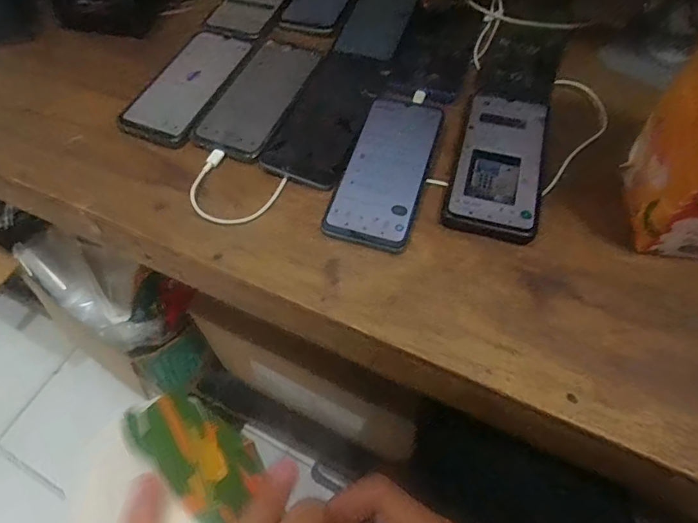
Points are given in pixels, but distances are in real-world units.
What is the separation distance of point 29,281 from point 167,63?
0.570m

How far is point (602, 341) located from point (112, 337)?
0.776 m

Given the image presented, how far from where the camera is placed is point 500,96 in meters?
0.505

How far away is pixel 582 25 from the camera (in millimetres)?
645

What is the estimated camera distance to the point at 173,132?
48.3cm

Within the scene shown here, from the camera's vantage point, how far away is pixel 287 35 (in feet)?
1.835

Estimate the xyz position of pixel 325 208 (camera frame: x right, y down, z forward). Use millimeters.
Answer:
(-21, -47, 431)

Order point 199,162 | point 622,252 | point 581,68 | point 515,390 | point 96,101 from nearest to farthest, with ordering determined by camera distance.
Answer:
point 515,390 < point 622,252 < point 199,162 < point 96,101 < point 581,68

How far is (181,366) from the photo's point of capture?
0.891 meters

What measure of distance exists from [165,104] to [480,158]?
12.79 inches

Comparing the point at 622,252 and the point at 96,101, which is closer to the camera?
the point at 622,252

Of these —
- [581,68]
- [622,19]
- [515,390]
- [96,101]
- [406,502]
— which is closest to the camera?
[406,502]

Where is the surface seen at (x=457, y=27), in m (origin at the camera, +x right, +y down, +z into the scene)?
(0.124, -0.270, 0.568)

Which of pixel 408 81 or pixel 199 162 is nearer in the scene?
pixel 199 162

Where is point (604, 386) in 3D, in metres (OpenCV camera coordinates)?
(0.180, 0.089, 0.356)

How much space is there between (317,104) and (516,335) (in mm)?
298

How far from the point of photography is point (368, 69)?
1.761 ft

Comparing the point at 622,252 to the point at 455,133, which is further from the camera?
the point at 455,133

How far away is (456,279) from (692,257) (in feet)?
0.615

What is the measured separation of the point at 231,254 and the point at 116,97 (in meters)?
0.248

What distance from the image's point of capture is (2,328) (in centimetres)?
121.5

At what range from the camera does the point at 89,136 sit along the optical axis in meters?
0.483

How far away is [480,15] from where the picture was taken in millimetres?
590
